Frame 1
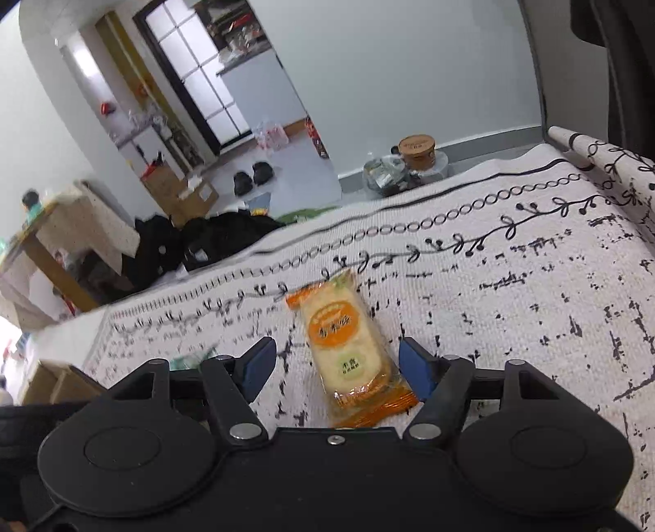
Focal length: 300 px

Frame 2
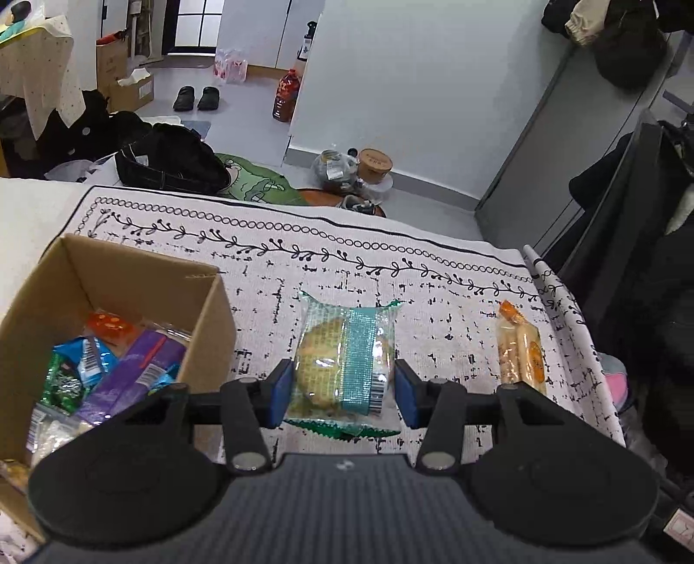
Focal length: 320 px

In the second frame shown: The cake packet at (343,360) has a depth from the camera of 135mm.
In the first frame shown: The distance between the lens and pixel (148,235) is 1157mm.
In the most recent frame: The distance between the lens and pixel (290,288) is 308mm.
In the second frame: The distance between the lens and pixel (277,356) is 263mm.
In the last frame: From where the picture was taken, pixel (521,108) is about 981mm away.
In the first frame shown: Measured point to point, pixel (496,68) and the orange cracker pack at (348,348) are 1152mm apart.
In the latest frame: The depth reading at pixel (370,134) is 1157mm.
